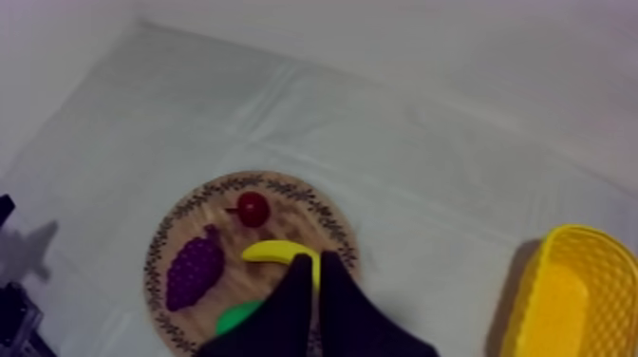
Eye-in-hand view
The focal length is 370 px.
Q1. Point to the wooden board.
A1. 293,214

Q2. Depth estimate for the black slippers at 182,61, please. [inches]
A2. black slippers not found

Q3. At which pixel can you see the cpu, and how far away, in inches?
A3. not visible

